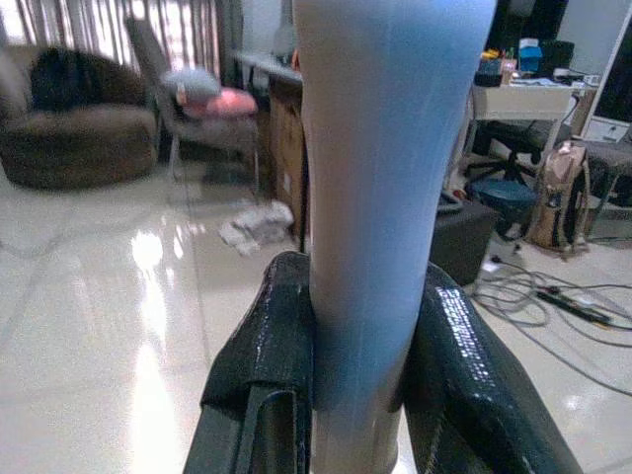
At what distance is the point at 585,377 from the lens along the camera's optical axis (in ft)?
3.419

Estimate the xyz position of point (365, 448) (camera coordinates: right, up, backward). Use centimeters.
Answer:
(1.0, -4.4, -8.3)

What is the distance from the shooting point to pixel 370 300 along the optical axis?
0.209ft

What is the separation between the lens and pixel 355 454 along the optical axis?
0.084 meters

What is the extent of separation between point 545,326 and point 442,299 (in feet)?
4.424

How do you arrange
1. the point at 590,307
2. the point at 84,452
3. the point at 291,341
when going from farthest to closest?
the point at 590,307
the point at 84,452
the point at 291,341

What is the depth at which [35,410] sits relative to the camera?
34.32 inches

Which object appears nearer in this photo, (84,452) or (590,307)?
(84,452)

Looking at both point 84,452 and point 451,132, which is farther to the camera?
point 84,452

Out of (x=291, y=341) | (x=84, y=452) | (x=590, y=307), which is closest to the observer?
(x=291, y=341)

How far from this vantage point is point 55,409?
0.875 metres

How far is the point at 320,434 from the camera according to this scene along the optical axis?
82mm

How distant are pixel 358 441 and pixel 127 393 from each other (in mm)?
999

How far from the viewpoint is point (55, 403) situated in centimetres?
88.7

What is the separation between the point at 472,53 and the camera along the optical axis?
65mm

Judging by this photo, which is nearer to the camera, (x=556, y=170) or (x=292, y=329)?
(x=292, y=329)

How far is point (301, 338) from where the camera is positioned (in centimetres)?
6.0

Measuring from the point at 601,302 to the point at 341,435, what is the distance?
5.198 feet

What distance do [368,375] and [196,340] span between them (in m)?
1.088

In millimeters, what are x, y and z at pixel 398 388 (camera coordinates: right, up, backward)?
(15, -29, -77)

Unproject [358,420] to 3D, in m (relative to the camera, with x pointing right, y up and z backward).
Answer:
(0.008, -0.035, -0.078)
